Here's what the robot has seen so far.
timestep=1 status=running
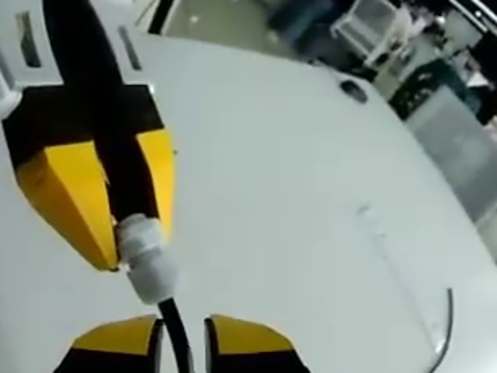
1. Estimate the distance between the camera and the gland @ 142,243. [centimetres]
Roughly 11.6 cm
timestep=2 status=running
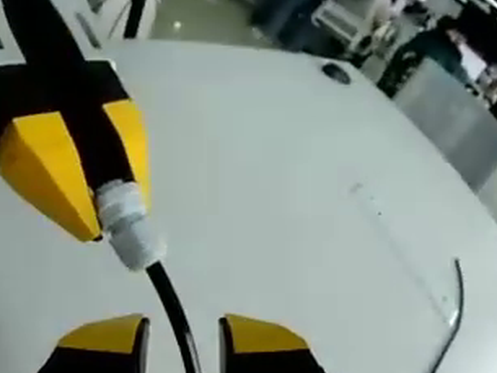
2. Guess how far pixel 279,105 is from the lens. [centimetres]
Roughly 67.1 cm
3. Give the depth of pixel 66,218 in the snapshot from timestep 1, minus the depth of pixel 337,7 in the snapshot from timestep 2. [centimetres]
-253.7 cm
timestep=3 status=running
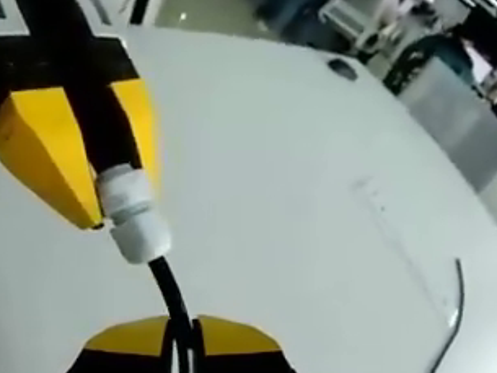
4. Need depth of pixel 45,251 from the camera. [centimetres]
Roughly 25.8 cm
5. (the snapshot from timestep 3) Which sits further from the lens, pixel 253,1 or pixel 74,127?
Pixel 253,1
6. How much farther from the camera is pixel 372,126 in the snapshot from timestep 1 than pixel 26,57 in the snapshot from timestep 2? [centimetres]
79.7 cm
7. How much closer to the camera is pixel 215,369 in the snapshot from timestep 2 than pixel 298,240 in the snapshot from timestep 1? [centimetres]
18.3 cm
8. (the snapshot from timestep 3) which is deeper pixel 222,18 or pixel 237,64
Pixel 222,18
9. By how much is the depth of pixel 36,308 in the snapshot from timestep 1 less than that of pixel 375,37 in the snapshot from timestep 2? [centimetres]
275.7 cm
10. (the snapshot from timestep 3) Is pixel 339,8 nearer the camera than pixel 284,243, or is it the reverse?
Pixel 284,243
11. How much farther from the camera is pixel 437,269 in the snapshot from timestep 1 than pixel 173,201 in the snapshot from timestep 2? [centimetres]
25.1 cm
